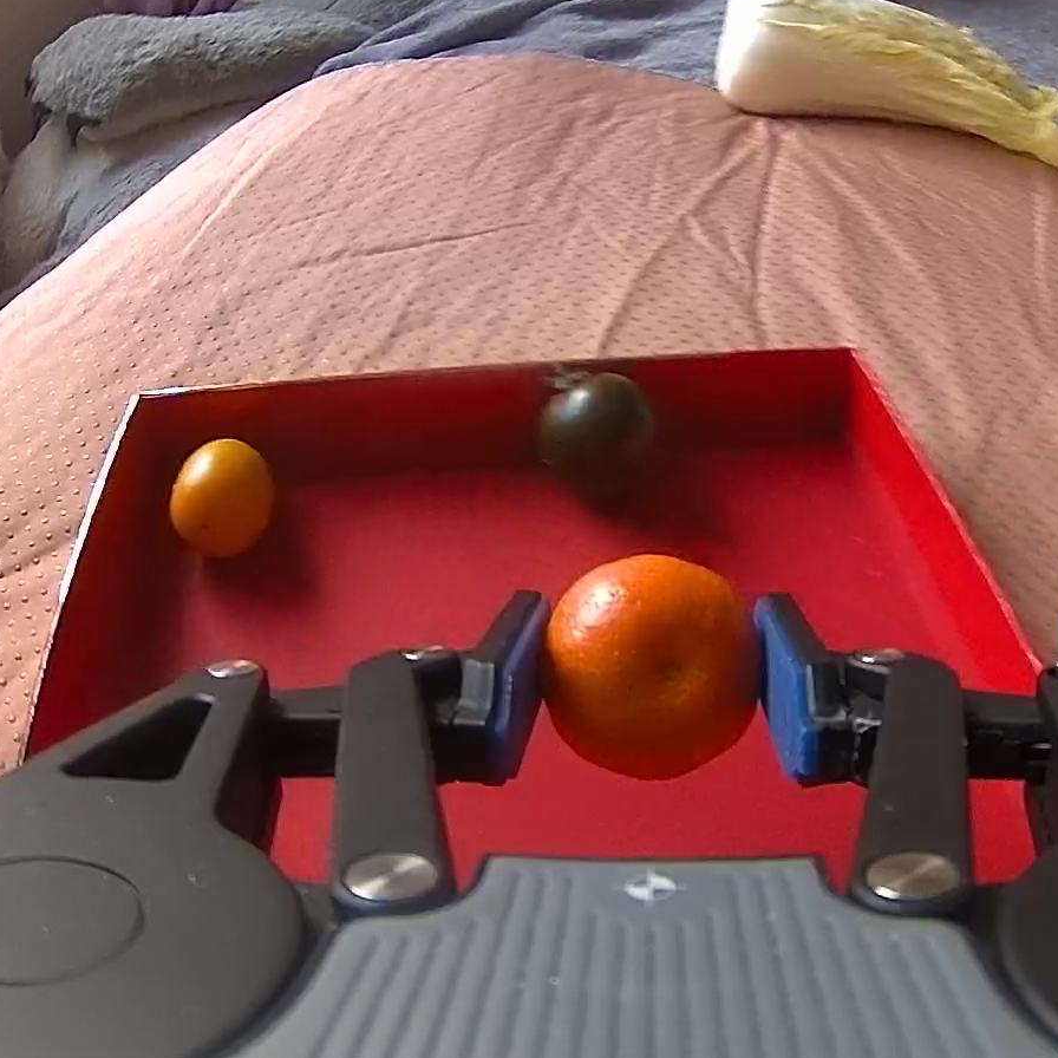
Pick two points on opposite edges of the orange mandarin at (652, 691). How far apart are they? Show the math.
True size ≈ 3.7 cm
Opposite edges: (652, 553), (652, 779)
Size in the image = 779 - 553 = 226 px
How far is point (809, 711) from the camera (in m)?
0.106
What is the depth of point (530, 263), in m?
0.374
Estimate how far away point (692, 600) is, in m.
0.137
